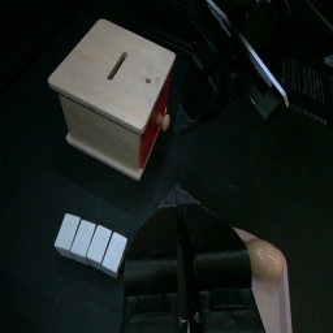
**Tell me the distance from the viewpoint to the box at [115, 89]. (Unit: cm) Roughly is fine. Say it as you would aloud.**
thirty centimetres

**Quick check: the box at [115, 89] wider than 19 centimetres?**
no

